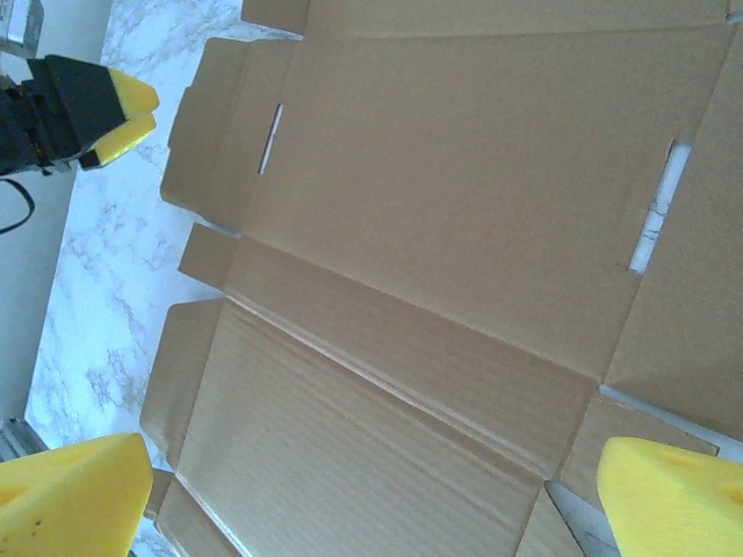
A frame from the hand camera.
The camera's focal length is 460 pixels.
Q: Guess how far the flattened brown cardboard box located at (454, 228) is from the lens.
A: 9.9 in.
